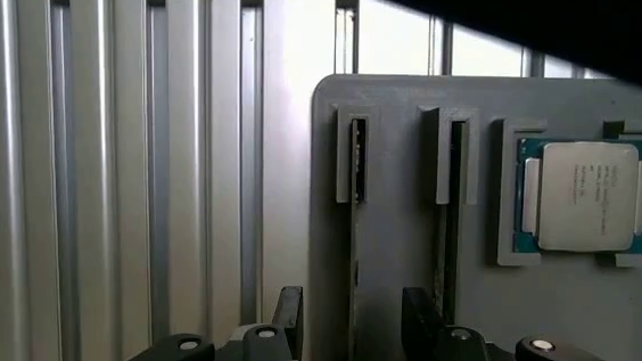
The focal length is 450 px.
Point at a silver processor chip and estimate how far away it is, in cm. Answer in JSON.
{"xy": [586, 212], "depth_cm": 17.2}
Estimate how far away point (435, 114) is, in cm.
16.7
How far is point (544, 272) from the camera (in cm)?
18.8
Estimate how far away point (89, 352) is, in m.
0.196
